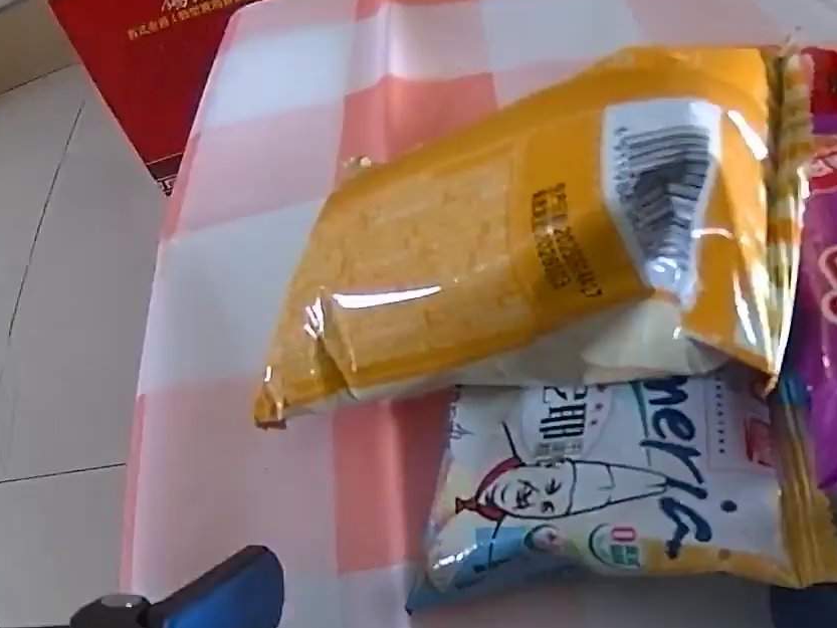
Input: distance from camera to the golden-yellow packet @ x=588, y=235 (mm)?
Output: 118
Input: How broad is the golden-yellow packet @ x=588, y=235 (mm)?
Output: 52
